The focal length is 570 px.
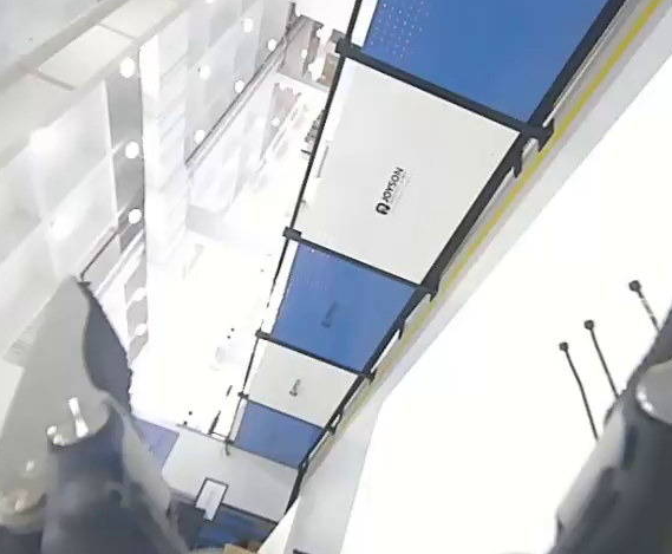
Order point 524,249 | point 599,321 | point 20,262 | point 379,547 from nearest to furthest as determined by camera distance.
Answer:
point 599,321 < point 524,249 < point 379,547 < point 20,262

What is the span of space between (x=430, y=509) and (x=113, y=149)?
8.99 m

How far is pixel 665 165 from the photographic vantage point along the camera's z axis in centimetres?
32.3

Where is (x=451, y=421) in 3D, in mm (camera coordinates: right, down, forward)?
(127, 147, 547)

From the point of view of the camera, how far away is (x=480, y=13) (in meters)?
2.26

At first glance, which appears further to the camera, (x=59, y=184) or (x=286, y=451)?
(x=59, y=184)

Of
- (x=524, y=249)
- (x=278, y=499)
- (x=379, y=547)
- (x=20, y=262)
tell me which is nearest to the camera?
(x=524, y=249)

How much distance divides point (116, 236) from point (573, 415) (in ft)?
28.93

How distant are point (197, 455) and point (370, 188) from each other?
11.724ft

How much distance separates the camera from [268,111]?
8.36m

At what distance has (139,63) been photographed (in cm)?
840.0

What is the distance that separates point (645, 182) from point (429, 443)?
1.207 ft

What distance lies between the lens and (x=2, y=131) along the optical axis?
22.351 ft

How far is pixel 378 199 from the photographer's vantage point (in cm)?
312.3

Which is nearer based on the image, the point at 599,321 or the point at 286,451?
the point at 599,321

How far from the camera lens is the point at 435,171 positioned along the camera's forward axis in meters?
2.89

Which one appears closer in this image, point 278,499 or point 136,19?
point 278,499

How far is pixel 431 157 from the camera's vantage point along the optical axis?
9.297ft

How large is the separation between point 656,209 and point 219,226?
764.4 centimetres

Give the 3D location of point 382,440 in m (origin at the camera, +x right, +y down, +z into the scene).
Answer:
(0.083, 0.249, 0.828)

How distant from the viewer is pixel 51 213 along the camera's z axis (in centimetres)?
800.5

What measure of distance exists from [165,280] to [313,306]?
4.75 meters

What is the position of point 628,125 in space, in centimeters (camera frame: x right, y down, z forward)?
(22.8, -11.6, 38.3)
